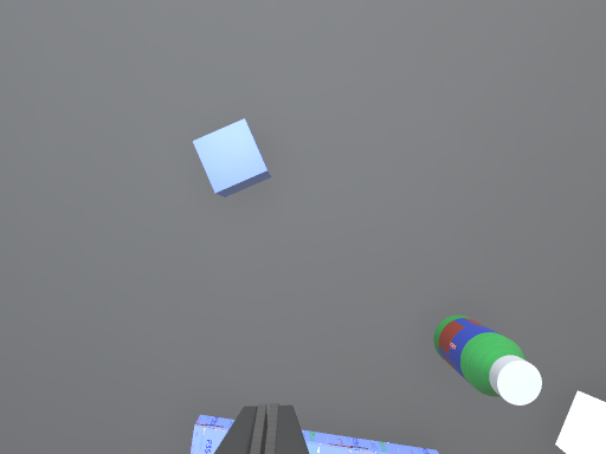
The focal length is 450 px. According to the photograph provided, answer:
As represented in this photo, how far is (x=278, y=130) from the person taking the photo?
1.383 feet

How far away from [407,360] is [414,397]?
36mm

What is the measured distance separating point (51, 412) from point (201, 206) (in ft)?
0.784

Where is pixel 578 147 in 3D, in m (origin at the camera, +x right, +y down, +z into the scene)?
(0.259, -0.075, 0.421)

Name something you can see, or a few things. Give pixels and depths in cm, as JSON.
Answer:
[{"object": "block", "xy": [232, 159], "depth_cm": 37.4}, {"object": "bottle", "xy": [488, 360], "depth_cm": 32.0}]

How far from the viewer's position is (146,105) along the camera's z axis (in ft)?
1.384

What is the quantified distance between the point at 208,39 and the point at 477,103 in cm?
26.0

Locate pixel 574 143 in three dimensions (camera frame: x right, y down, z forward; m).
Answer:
(0.255, -0.078, 0.421)

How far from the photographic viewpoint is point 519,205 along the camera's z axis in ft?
1.380

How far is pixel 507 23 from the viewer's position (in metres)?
0.422

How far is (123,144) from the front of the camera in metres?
0.422

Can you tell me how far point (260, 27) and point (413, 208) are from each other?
0.732 ft

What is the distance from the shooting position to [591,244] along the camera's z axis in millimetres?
420

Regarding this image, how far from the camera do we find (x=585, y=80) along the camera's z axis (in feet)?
1.382

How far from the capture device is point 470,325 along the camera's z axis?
1.231 ft

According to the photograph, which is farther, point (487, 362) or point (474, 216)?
point (474, 216)

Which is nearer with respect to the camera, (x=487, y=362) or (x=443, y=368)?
(x=487, y=362)
